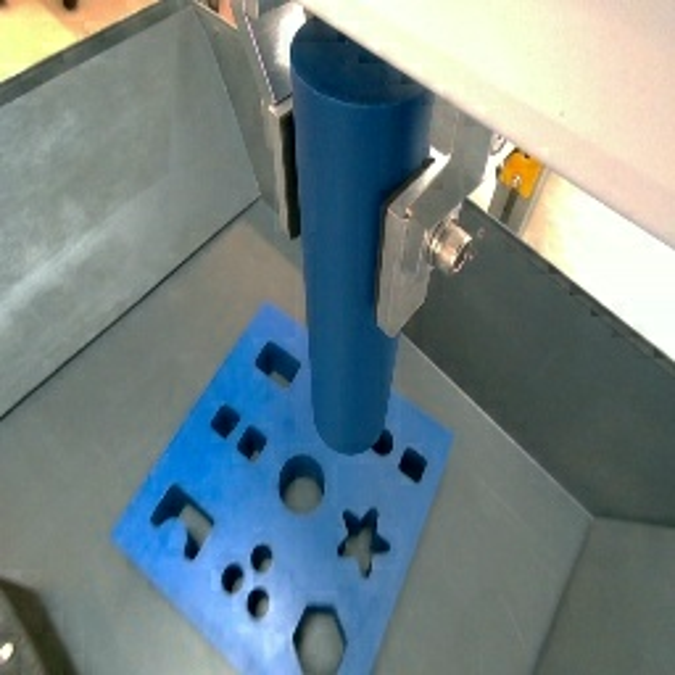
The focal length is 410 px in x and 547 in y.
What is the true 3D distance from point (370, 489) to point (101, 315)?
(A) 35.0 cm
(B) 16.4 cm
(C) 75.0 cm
A

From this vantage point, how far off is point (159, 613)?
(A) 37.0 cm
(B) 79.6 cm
A

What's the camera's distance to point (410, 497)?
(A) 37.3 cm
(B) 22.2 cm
A

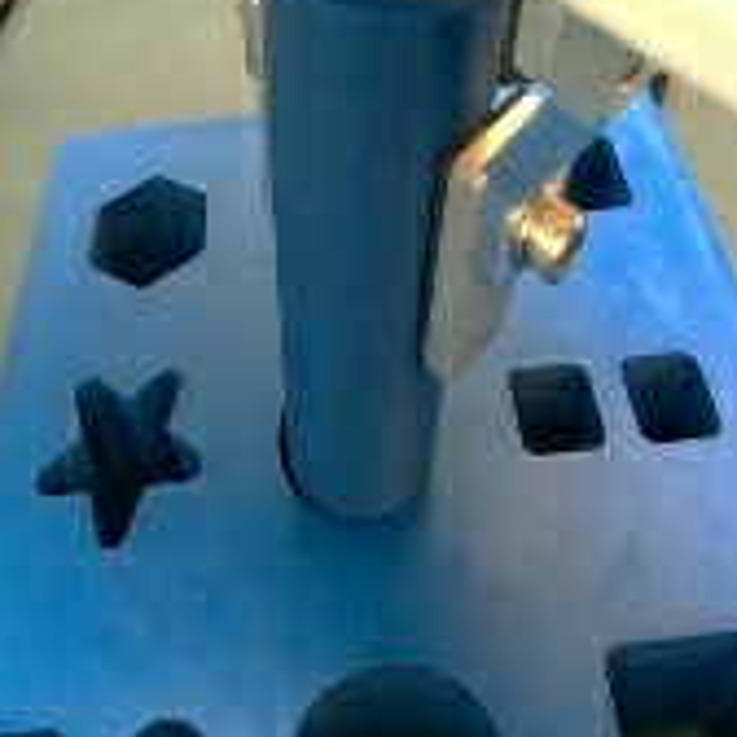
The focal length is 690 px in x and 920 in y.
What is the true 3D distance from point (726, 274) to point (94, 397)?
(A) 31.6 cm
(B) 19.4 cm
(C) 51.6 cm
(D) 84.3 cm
B

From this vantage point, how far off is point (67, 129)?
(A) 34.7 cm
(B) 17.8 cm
A

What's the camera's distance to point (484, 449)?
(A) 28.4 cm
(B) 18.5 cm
B

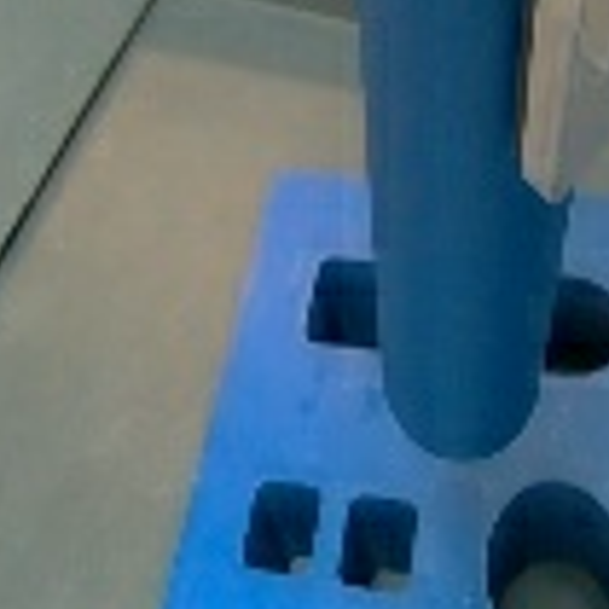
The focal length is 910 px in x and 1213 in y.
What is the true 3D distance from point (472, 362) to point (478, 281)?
2.0 cm

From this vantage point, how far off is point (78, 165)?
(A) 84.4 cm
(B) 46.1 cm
B

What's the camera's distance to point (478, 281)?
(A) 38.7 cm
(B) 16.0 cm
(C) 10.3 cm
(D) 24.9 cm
B

